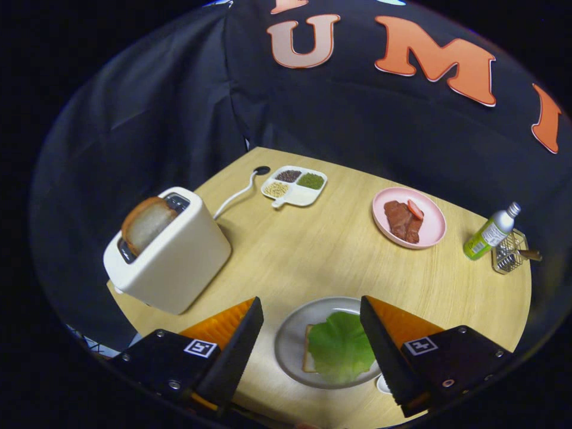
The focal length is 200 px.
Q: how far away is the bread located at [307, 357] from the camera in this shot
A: Approximately 223 mm.
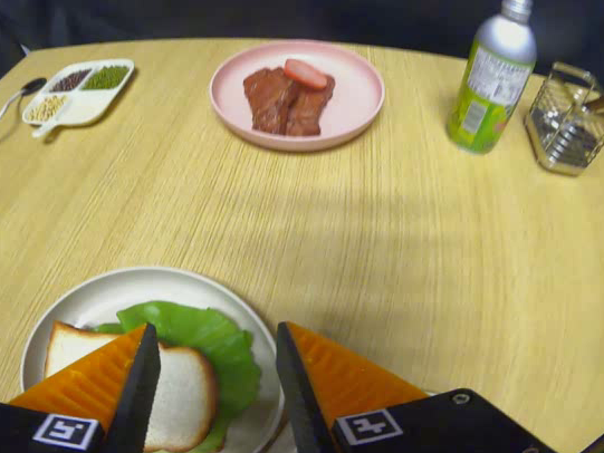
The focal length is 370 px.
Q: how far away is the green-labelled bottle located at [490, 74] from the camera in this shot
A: Approximately 282 mm.
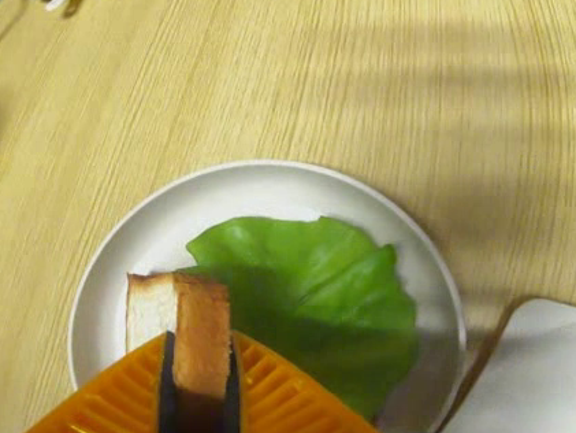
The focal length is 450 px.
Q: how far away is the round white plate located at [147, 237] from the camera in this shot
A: Approximately 248 mm.
